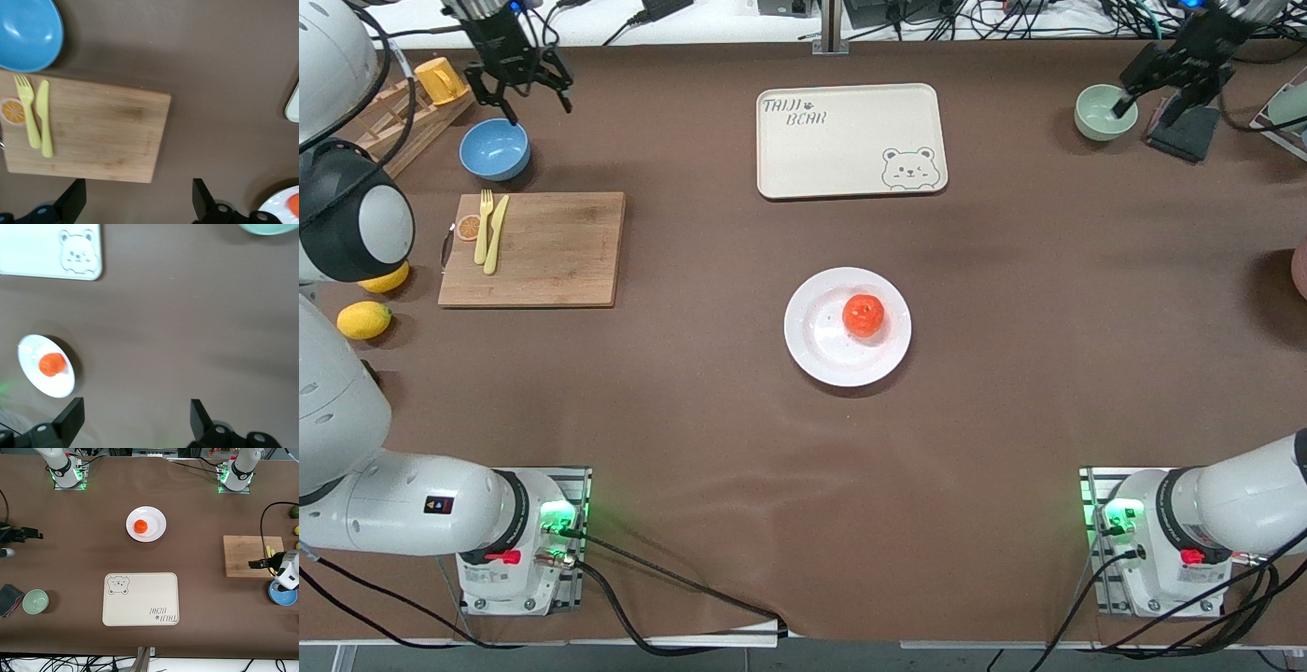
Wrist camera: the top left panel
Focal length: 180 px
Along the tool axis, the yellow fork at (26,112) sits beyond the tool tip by 18.1 cm.
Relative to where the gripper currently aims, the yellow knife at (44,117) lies 19.8 cm to the left and 3.9 cm up.
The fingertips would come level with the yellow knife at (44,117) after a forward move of 19.2 cm.
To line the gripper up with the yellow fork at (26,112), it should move 22.6 cm to the left and 4.9 cm up.
